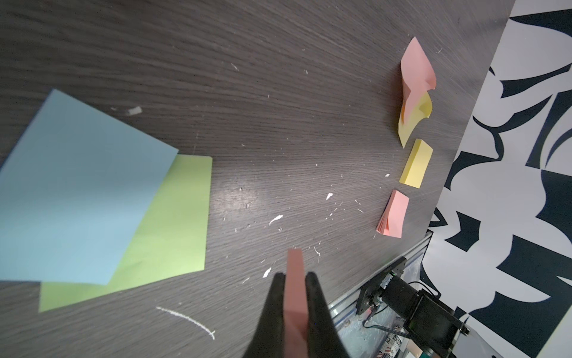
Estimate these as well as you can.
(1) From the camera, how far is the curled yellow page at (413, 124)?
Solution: 0.31 m
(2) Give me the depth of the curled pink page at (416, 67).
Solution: 0.25 m
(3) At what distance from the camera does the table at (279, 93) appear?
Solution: 0.15 m
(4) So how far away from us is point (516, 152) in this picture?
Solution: 0.52 m
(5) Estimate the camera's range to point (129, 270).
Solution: 0.12 m
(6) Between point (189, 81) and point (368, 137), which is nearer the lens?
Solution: Point (189, 81)
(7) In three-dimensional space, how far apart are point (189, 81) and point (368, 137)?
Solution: 0.21 m
